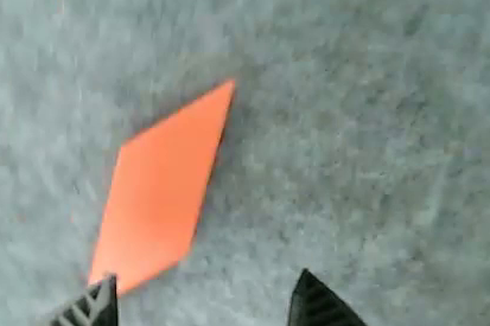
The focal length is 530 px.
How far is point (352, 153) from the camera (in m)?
0.149
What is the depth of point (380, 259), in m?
0.155
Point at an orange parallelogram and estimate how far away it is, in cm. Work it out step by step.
Position in the image: (160, 187)
Opposite edges: (114, 170), (204, 195)
Apparent span = √((204 − 114)² + (195 − 170)²) = 93 px
Actual span ≈ 2.5 cm
Depth = focal length × actual span ÷ apparent span = 530 × 2.5 ÷ 93 = 14.2 cm
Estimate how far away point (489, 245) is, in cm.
15.4
